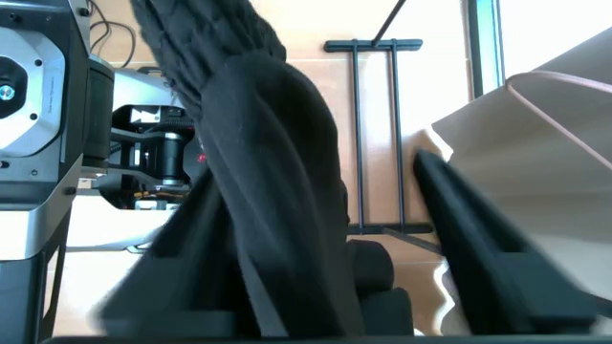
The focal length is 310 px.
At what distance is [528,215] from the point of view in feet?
2.546

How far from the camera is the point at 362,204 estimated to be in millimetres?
1224

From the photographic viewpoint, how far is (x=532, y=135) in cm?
76.0

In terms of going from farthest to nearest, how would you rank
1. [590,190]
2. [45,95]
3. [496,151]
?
[496,151] > [590,190] > [45,95]

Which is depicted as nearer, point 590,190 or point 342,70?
point 590,190

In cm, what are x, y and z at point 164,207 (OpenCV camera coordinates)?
(-42.6, 10.4, 93.0)

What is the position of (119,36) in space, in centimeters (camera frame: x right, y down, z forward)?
(-72.7, -53.3, 118.4)

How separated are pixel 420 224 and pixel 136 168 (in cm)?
102.2

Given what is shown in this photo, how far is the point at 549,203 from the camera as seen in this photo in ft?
2.346

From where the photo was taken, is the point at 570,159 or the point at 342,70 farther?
the point at 342,70

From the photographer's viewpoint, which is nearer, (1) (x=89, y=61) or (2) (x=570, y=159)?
(1) (x=89, y=61)

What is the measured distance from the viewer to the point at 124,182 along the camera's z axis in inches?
39.71

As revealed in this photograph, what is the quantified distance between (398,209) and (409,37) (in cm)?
69.9

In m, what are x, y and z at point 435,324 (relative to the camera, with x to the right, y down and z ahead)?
(0.502, 0.584, 1.185)

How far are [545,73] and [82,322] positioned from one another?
1603 millimetres

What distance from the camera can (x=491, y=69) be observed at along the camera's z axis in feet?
3.905

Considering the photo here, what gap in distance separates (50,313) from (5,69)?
0.272 m

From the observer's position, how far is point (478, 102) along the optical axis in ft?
2.963

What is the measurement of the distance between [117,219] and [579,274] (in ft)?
3.757

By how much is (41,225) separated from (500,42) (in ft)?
4.820

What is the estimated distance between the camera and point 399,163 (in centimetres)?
123.0

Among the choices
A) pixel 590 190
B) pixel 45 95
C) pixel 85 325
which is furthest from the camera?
pixel 85 325

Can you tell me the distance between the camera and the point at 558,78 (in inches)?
26.02
